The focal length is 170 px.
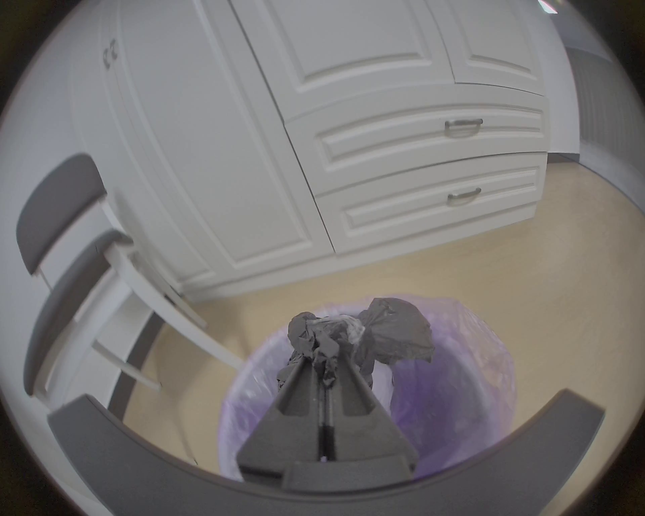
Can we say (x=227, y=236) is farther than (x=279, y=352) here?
Yes

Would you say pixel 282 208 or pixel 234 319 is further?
pixel 234 319

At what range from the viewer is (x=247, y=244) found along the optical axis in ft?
1.68

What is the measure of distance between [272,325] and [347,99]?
606 mm

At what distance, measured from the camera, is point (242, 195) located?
16.26 inches

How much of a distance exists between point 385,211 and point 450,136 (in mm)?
246

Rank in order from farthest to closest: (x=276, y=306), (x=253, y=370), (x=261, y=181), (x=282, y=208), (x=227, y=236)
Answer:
(x=276, y=306) > (x=227, y=236) > (x=282, y=208) > (x=261, y=181) > (x=253, y=370)

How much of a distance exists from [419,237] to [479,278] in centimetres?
20.8

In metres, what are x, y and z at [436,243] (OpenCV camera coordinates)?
(0.362, -0.049, 0.494)

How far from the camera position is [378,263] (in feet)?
1.78

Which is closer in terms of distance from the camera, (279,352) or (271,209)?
(279,352)

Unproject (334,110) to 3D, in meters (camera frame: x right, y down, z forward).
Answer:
(0.024, -0.299, 0.287)

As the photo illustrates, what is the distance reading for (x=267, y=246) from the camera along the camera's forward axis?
514 mm

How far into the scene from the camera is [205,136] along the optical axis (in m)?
0.31

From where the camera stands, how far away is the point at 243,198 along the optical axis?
41.7cm

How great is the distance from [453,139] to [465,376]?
459 millimetres

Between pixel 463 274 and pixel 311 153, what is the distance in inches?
19.35

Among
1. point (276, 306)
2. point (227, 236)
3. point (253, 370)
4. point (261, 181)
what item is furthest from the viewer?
point (276, 306)

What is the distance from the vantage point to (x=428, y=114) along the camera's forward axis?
269 millimetres

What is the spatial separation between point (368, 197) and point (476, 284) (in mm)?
360

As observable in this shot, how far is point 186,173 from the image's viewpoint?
1.195 feet

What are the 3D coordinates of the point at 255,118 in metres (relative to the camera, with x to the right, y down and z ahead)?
(-0.144, -0.301, 0.297)

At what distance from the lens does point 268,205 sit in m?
0.43
